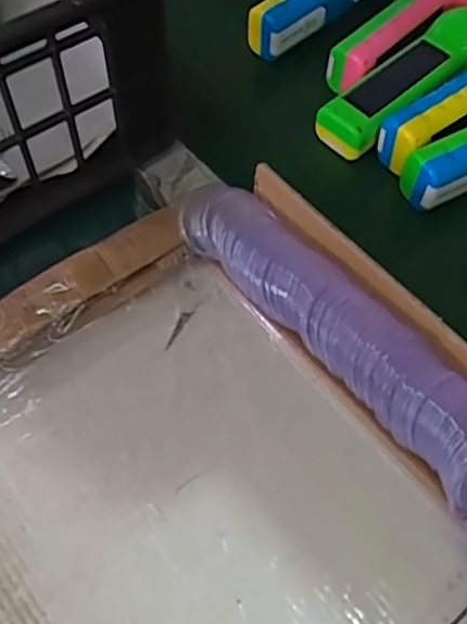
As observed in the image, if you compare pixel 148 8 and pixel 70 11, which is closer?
pixel 70 11

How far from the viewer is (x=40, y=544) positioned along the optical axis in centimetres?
32.8

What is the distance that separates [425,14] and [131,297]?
0.346 meters

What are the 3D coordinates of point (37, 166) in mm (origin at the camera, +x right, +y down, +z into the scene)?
(-124, -92, 418)

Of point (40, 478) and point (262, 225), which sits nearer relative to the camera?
point (40, 478)

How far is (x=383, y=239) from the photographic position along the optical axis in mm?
506

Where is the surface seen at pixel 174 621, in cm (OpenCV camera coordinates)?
(-2.7, 14.2, 31.3)

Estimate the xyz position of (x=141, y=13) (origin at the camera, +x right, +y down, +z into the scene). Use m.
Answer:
(-0.053, -0.172, 0.376)

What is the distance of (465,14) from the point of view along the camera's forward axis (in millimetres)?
517

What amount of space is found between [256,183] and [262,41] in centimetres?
18.5

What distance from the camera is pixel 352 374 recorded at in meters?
0.343

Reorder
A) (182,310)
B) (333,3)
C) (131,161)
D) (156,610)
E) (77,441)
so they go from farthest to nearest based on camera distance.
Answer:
(333,3) → (131,161) → (182,310) → (77,441) → (156,610)

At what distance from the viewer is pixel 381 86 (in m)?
0.482

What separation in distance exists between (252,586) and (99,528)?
79 millimetres

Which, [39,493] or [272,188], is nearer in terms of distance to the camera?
[39,493]

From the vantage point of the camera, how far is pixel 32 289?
1.228 feet

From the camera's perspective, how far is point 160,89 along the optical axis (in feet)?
1.427

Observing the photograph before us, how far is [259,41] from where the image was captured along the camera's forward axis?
0.534 m

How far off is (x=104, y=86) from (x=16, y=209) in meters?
0.098

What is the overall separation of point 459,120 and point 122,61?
23.3 cm

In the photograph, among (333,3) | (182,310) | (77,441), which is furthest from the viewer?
(333,3)

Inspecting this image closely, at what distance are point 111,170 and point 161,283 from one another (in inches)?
3.97

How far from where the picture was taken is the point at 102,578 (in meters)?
0.320
